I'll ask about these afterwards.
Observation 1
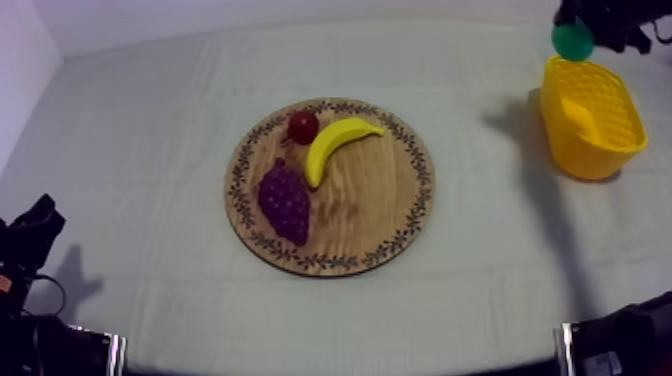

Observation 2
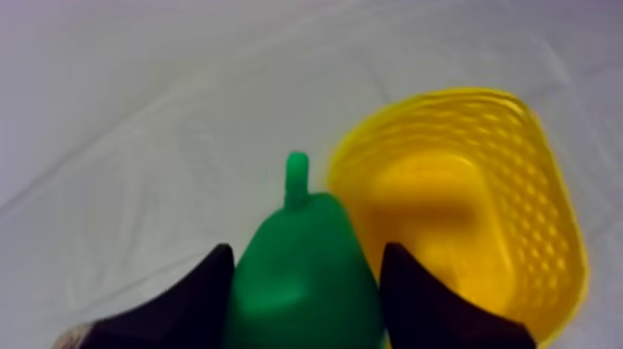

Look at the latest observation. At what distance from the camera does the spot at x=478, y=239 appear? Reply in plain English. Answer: 32.5 cm from the camera.
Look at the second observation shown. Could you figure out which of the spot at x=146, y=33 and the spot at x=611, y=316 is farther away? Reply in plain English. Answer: The spot at x=146, y=33 is more distant.
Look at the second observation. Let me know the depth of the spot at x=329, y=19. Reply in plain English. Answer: Close to 44.4 cm.
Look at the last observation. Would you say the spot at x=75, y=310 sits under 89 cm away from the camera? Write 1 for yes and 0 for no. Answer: 1
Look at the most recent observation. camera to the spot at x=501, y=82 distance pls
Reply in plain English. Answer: Estimated at 38.5 cm.
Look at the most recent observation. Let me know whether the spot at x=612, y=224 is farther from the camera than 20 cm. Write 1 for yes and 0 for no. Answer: 1
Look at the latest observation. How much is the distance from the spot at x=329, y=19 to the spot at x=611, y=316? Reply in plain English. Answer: It comes to 50.0 cm.
